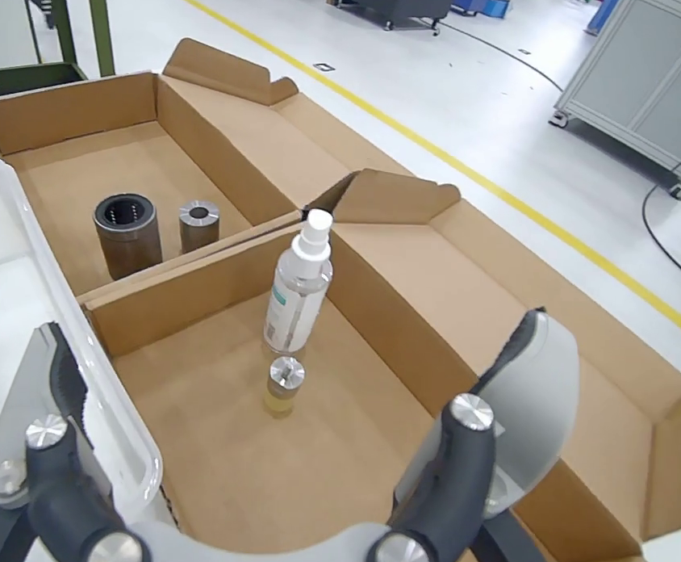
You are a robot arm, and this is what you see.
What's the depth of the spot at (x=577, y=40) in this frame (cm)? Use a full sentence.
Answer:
The z-distance from the camera to the spot at (x=577, y=40) is 489 cm.
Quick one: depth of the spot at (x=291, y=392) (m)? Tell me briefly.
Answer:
The spot at (x=291, y=392) sits 0.28 m from the camera.
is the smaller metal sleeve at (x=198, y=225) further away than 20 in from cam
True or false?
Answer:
False
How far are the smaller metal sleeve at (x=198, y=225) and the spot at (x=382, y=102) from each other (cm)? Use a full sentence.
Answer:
The smaller metal sleeve at (x=198, y=225) and the spot at (x=382, y=102) sit about 218 cm from each other.
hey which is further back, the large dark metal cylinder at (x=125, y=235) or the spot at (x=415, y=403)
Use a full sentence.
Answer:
Comparing the large dark metal cylinder at (x=125, y=235) with the spot at (x=415, y=403), the object at greater depth is the spot at (x=415, y=403).
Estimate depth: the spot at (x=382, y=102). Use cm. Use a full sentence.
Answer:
The distance between the lens and the spot at (x=382, y=102) is 227 cm.
